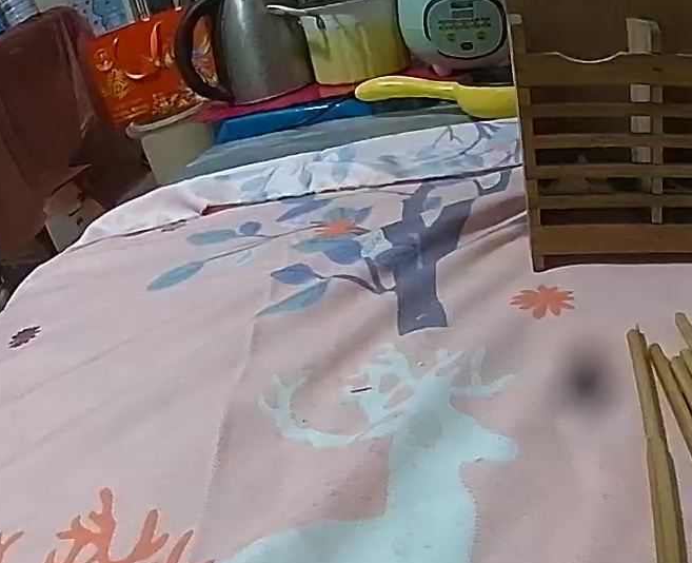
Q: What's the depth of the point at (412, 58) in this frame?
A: The point at (412, 58) appears at a camera distance of 1.009 metres.
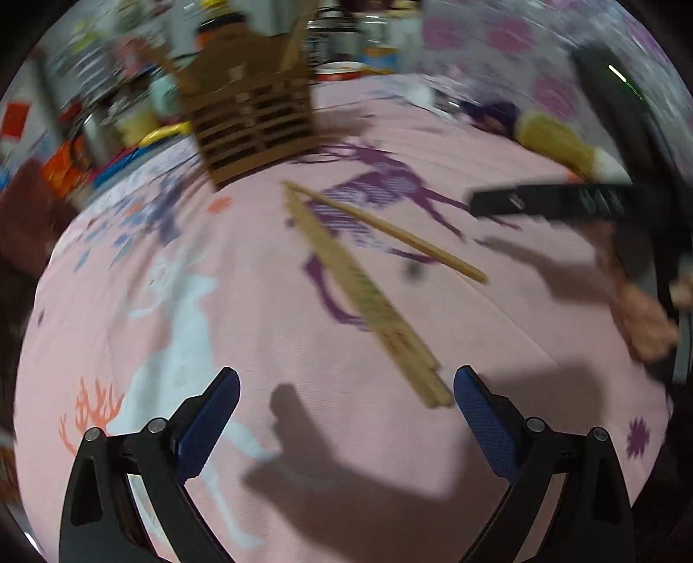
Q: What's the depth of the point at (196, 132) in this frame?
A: The point at (196, 132) appears at a camera distance of 0.207 metres.
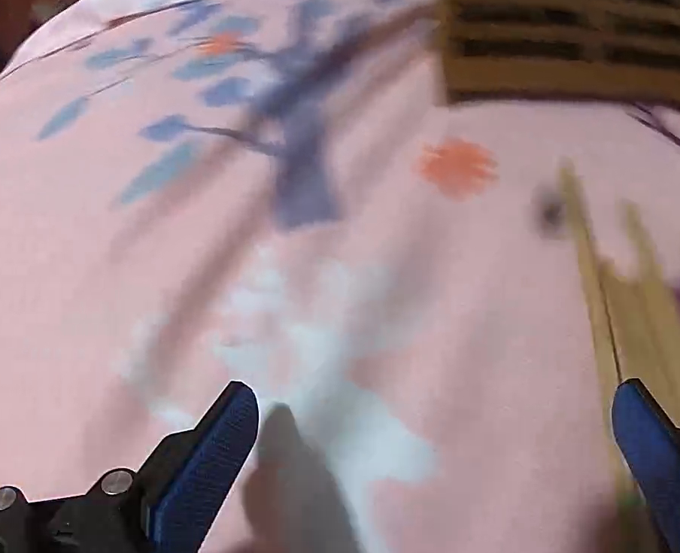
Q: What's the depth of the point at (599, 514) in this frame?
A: The point at (599, 514) appears at a camera distance of 0.102 metres.
